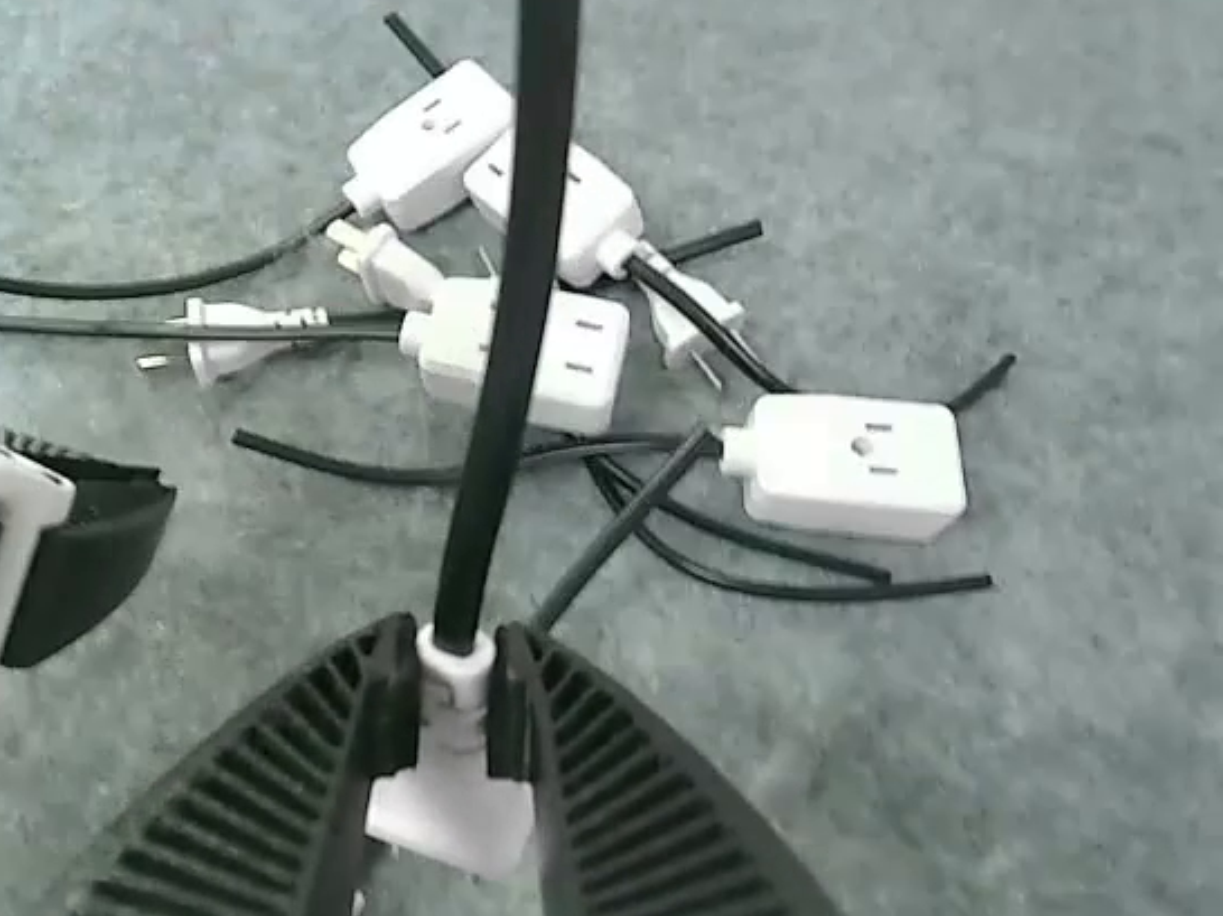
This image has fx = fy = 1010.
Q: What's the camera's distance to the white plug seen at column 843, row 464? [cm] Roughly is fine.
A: About 24 cm.
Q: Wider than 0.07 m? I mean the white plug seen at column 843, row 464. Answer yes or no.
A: No.
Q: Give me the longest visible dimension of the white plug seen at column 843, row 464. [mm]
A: About 56 mm.
